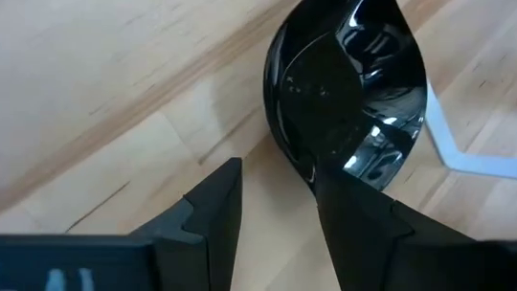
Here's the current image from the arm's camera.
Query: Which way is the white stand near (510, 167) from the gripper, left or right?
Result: right
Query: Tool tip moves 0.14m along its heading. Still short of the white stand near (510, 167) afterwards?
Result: no
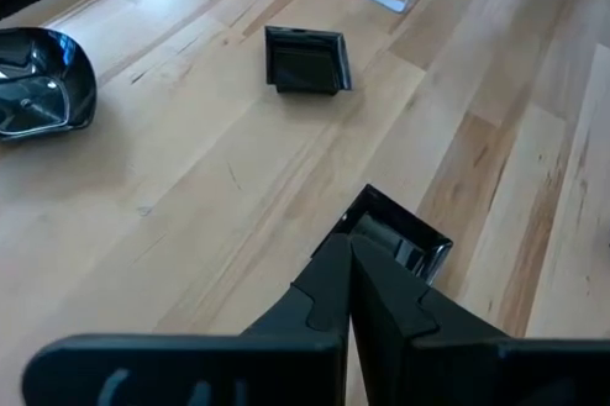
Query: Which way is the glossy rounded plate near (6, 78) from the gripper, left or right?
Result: left
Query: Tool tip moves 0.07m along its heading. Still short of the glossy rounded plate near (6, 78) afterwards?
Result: yes
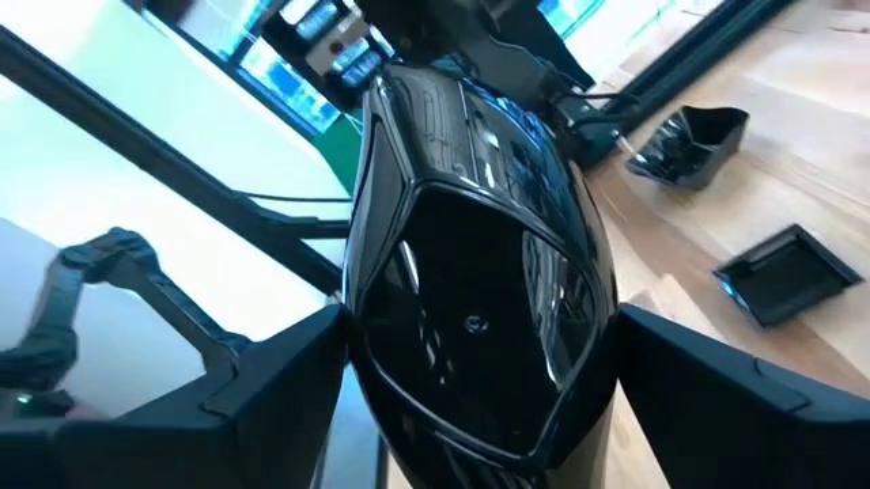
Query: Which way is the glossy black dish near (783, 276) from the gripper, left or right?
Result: right
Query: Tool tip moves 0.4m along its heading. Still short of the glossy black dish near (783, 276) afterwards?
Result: no
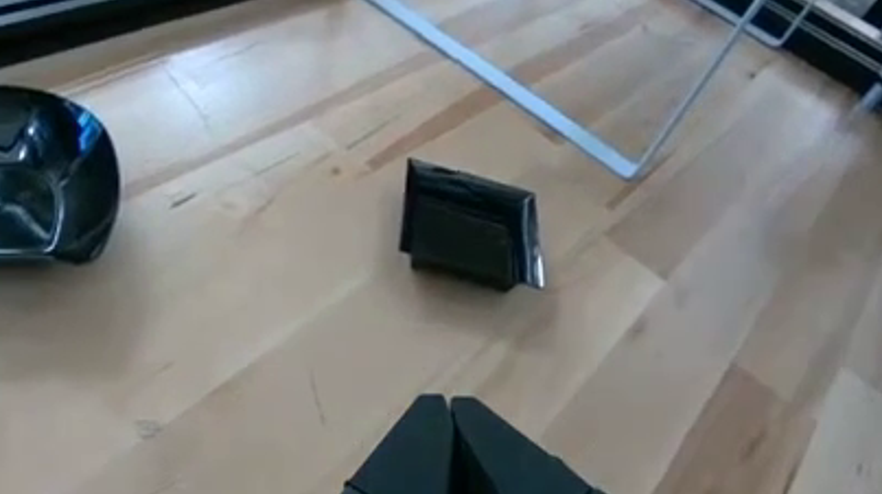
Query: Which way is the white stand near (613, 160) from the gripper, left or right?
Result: right
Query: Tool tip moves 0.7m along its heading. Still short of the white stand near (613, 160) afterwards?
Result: no
